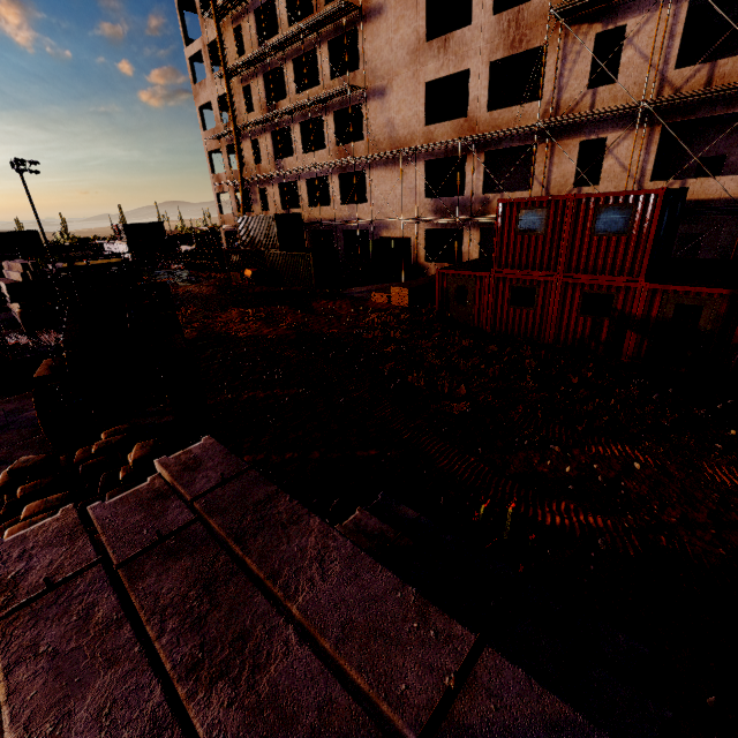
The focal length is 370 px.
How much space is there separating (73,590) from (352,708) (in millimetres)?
1954

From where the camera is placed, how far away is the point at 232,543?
8.73ft

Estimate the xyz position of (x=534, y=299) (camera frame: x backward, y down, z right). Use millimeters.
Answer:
(-13633, -2577, 6113)

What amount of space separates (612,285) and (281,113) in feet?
92.0

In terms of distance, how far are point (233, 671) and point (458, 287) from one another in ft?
50.1

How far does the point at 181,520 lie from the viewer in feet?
9.49

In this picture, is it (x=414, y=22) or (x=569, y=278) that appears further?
(x=414, y=22)

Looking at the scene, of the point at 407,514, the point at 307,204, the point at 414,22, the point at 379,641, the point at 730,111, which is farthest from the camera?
the point at 307,204

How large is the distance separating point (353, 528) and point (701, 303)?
11.7 metres

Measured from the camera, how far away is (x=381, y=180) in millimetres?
25844

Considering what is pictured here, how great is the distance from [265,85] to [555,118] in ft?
82.6

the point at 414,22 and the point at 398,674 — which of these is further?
the point at 414,22

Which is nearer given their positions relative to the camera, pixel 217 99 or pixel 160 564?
pixel 160 564

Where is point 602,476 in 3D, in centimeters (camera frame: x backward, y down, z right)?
(-729, 213, 462)

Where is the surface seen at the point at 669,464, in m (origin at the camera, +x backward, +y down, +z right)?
(-7.60, 1.96, 6.18)

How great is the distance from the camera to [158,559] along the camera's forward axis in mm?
2570

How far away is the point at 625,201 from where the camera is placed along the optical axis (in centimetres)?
1093

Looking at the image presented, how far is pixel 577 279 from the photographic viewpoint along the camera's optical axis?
1245 cm

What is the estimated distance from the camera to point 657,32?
1476 centimetres

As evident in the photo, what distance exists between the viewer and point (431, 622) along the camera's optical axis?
208cm

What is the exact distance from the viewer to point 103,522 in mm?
2920

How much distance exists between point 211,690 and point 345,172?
30.7 meters

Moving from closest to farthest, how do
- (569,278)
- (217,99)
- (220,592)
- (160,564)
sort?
(220,592)
(160,564)
(569,278)
(217,99)
